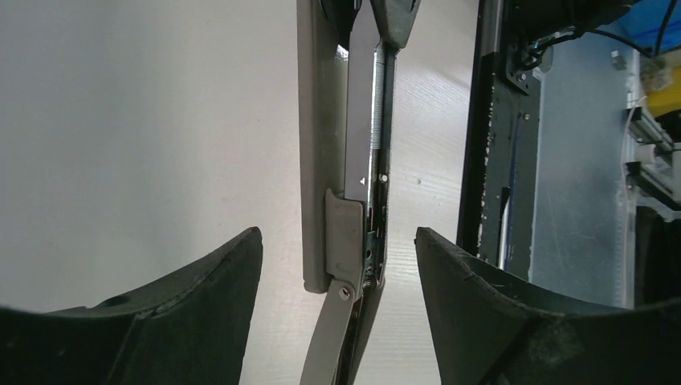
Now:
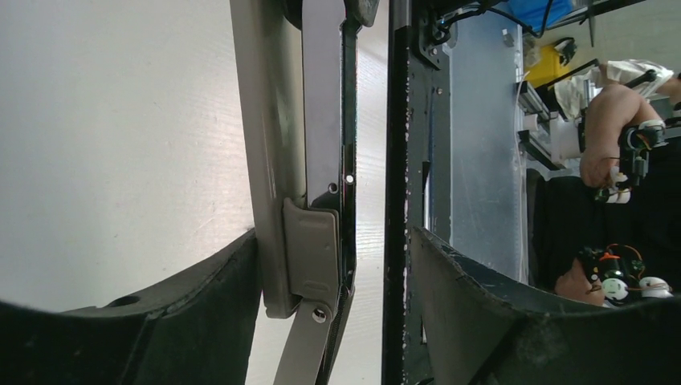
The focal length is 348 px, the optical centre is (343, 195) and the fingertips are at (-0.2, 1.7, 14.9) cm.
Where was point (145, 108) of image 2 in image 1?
[252, 125]
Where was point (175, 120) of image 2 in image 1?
[273, 135]
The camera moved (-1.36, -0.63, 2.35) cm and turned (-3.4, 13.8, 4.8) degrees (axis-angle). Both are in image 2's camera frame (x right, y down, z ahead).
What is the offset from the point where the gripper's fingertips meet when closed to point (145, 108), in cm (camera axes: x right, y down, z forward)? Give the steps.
Match in image 1: (252, 125)
Lens distortion: small
Corrected for the turn = (252, 125) rotated by (3.4, -13.8, -4.8) degrees = (145, 107)
Disparity in y = 107 - 108 = -1 px, too small to triangulate
Depth ≈ 20.0 cm
Right of the camera ≈ -11.5 cm
Down from the camera ≈ -5.1 cm
Offset = (right, down, depth) - fingertips = (-11.5, -5.1, 20.0) - (-0.2, 1.7, 14.9) = (-11.3, -6.8, 5.1) cm
Would the fingertips close on that exact spot? no
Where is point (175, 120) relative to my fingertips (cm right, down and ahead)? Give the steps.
Match in image 1: (273, 135)
Lens distortion: small
Corrected for the turn = (273, 135) rotated by (3.4, -13.8, -4.8) degrees = (172, 118)
Disparity in x = 172 - 175 = -3 px, too small to triangulate
Depth ≈ 21.3 cm
Right of the camera = (x - centre x) * depth / focal length = (175 - 343) * 21.3 / 348 = -10.3 cm
Down from the camera = (y - centre y) * depth / focal length = (120 - 195) * 21.3 / 348 = -4.6 cm
Offset = (right, down, depth) - fingertips = (-10.3, -4.6, 21.3) - (-0.2, 1.7, 14.9) = (-10.1, -6.3, 6.4) cm
Would the fingertips close on that exact spot? no
